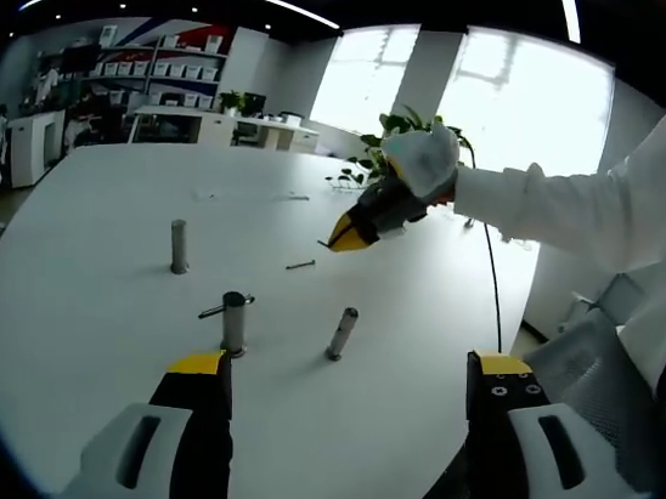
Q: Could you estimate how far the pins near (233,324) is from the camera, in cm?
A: 19.5 cm.
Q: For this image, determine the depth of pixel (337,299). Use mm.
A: 337 mm.
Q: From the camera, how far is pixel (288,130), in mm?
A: 3096 mm.
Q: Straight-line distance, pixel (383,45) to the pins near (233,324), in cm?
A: 399.3 cm.
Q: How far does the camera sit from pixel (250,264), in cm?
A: 34.6 cm.
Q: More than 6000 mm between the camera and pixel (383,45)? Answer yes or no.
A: No.
